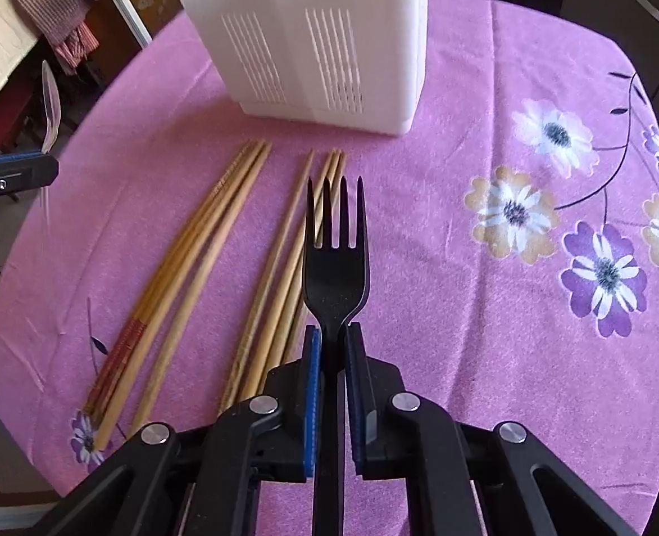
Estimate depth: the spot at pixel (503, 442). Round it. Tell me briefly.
The spot at pixel (503, 442) sits about 6 centimeters away.

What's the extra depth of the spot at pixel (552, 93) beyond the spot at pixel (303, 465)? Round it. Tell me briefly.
Around 14 centimeters deeper.

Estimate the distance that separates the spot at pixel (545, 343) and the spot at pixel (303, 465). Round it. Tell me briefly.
Around 15 centimeters, point to point.

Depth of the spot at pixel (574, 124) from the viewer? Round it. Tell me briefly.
Around 20 centimeters.

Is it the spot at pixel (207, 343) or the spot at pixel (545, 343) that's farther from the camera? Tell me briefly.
The spot at pixel (207, 343) is farther.

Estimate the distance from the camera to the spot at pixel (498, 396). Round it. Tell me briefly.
Close to 15 centimeters.

